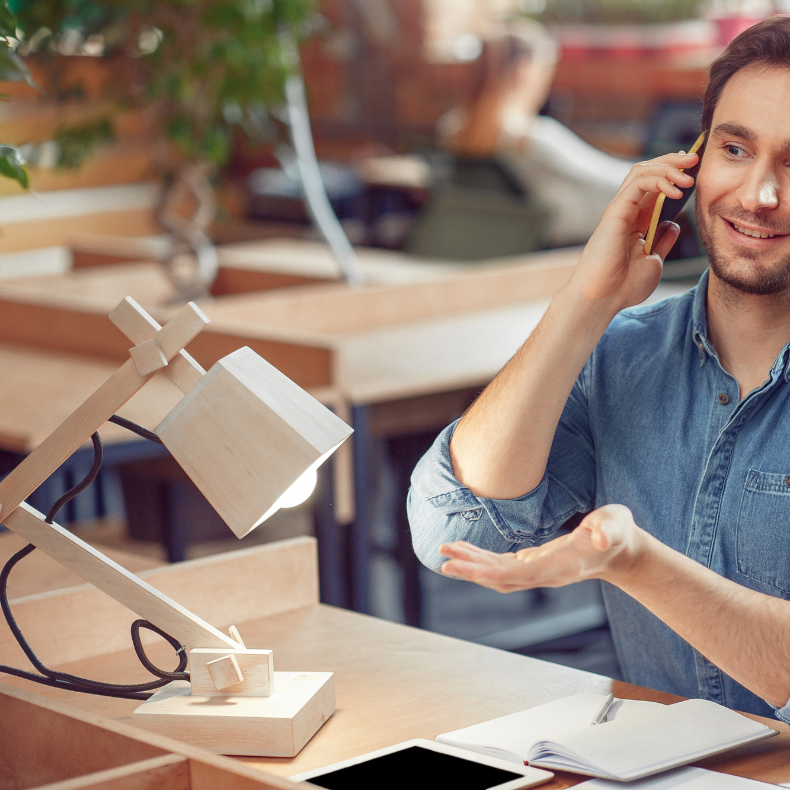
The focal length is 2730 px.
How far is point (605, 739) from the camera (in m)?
2.318
